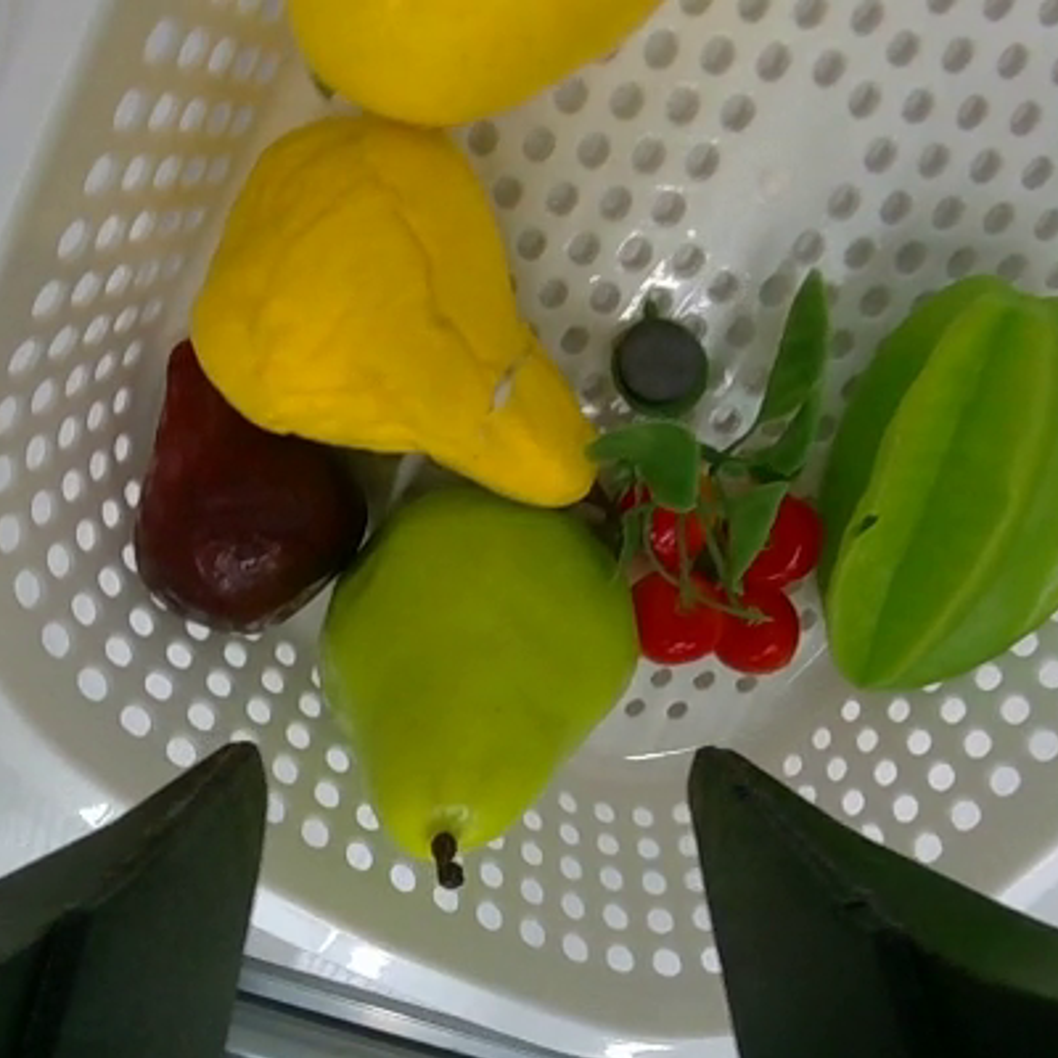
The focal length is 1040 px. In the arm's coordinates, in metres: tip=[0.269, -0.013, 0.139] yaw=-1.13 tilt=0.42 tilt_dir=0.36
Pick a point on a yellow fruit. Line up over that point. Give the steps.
Yellow fruit: at (355, 324)
Going straight down, the gripper lands at: (477, 598)
Error right in the picture ≈ -0.022 m
Error up in the picture ≈ 0.054 m
Picture right, in the arm's axes = (cos(yaw), sin(yaw)) = (cos(-1.13), sin(-1.13)) = (0.427, -0.904)
Picture up, in the arm's axes = (-sin(yaw), cos(yaw)) = (0.904, 0.427)
Move = error right × picture right + error up × picture up = -0.022 × (0.427, -0.904) + 0.054 × (0.904, 0.427) = (0.039, 0.043) m
Target = tip + move = (0.269, -0.013) + (0.039, 0.043) = (0.308, 0.030) m
Distance to move = √(0.039² + 0.043²) = 0.058 m
Already lined up (within 0.02 m)? 0.058 ≥ 0.02, so no
